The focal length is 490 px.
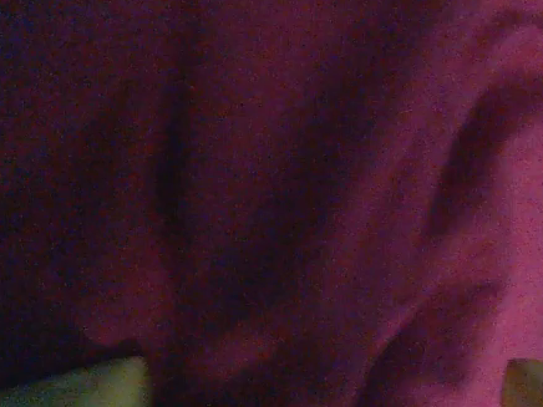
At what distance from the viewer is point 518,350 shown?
138mm

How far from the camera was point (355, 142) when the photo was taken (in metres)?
0.09

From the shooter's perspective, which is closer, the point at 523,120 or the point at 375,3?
the point at 375,3

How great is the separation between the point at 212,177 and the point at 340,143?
2.5cm

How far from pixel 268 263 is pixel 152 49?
0.140 feet

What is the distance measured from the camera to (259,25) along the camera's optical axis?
8.4cm

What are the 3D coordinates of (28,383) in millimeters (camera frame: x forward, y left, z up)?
(83, 40, -30)

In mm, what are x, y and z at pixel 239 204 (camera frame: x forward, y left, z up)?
(90, 6, 0)

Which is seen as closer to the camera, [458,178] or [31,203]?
[31,203]

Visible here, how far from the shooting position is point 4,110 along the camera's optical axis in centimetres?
7.3

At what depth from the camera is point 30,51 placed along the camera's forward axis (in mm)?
73

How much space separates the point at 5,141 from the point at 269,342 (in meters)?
0.06

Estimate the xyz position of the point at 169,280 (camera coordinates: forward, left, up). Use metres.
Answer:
(0.091, 0.018, -0.014)

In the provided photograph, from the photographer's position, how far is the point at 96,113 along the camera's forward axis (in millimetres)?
79

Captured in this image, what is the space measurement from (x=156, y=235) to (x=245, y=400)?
0.04 m

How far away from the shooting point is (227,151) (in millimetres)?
87

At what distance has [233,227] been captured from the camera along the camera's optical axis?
0.298ft

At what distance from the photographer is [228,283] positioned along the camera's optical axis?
93 millimetres

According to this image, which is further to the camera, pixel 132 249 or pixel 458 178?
pixel 458 178

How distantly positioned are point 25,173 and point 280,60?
45mm

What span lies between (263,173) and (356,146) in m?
0.02
